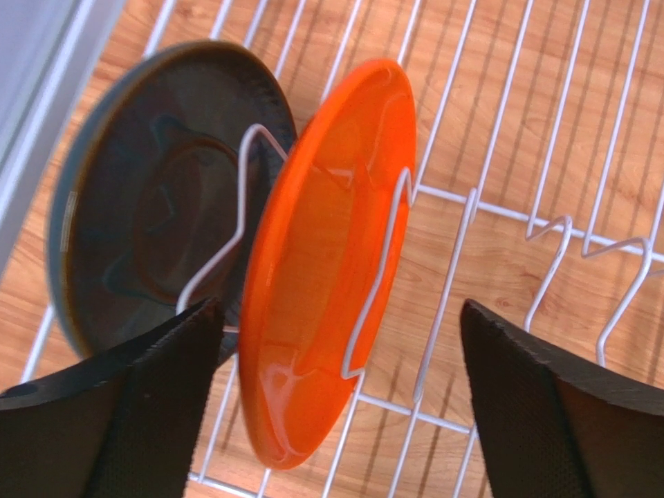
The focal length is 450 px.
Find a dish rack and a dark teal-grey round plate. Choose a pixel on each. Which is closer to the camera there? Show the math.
Dish rack: at (593, 194), depth ≈ 25.5 cm
Dark teal-grey round plate: at (144, 206), depth ≈ 15.4 cm
Comparison: 15.4 < 25.5
Answer: dark teal-grey round plate
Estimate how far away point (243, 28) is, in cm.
27.0
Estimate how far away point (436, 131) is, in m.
0.26
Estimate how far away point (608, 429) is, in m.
0.07
